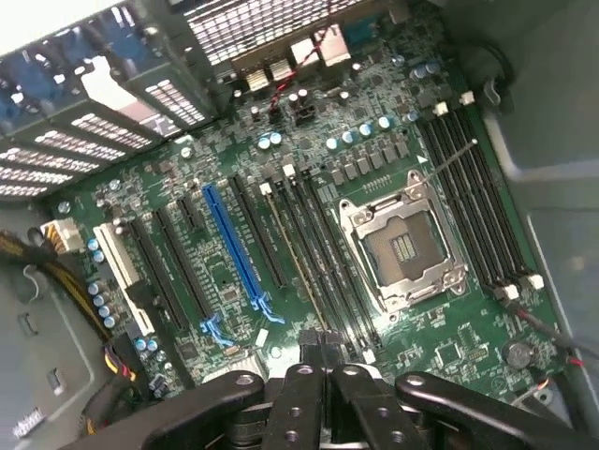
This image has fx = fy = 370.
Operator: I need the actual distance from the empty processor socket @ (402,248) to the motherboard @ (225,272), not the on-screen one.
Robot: about 13.7 cm
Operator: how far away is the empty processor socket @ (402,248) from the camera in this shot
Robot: about 28.0 cm
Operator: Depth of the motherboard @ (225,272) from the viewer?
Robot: about 28.1 cm
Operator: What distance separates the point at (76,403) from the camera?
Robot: about 23.1 cm
